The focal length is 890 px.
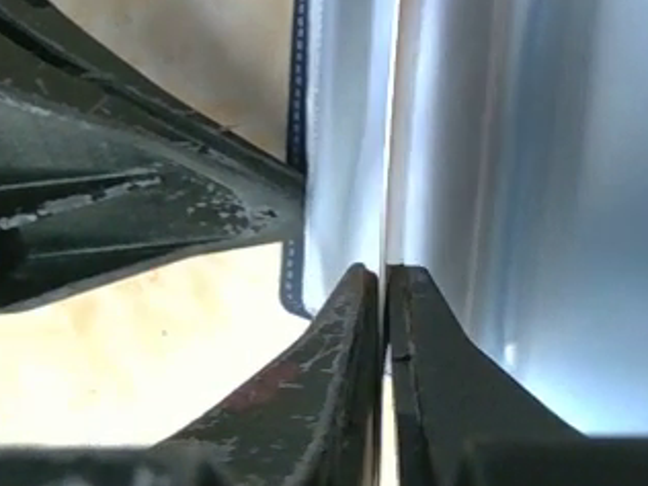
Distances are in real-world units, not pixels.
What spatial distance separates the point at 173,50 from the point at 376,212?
9.6 cm

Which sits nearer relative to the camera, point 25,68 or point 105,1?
point 25,68

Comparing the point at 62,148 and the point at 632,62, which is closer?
the point at 632,62

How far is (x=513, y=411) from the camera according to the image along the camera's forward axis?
0.278 ft

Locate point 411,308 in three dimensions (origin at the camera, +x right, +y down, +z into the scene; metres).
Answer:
(0.012, 0.009, 0.119)

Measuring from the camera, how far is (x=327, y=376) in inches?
3.78

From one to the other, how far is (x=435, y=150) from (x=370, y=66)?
0.093 feet

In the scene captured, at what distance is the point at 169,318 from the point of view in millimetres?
277

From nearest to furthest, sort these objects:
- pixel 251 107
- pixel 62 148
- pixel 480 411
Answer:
pixel 480 411
pixel 62 148
pixel 251 107

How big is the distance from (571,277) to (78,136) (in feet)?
0.35

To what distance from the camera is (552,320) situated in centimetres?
17.5

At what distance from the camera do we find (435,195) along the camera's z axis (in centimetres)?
17.2

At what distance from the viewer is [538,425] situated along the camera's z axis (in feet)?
0.26

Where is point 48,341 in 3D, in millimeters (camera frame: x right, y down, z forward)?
(-96, 34, 327)

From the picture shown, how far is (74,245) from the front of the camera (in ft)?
0.71

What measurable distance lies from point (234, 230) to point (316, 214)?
0.02 meters

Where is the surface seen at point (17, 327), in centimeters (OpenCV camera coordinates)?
(-11.1, 3.0, 34.1)

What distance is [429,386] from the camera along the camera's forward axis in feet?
0.30

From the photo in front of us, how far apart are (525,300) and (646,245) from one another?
0.03m

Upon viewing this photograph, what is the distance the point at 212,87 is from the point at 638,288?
5.21 inches

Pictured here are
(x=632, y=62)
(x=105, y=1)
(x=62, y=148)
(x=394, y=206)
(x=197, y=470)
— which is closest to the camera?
(x=197, y=470)

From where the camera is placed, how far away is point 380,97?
186 mm

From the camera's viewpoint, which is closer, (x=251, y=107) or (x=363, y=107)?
(x=363, y=107)
